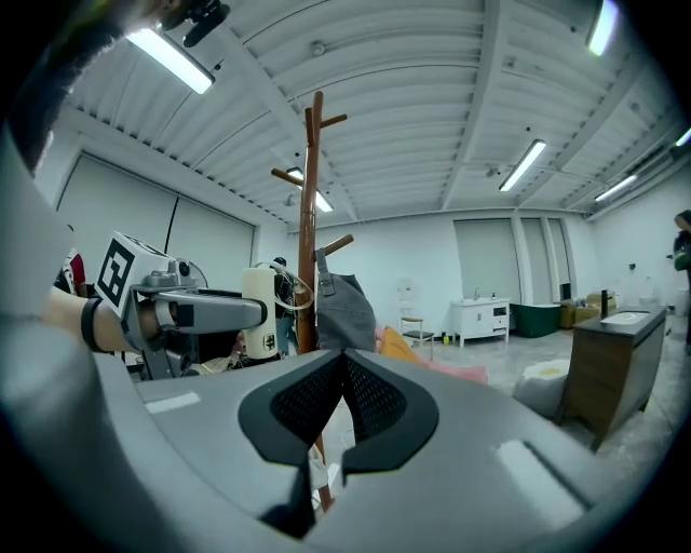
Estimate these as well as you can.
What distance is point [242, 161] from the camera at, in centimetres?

191.8 centimetres

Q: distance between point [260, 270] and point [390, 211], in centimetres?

368.9 centimetres

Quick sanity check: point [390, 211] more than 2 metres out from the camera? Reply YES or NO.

YES

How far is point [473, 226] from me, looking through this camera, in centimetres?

295.1 centimetres

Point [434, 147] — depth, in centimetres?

173.5 centimetres

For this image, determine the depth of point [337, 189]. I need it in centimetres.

258.9 centimetres

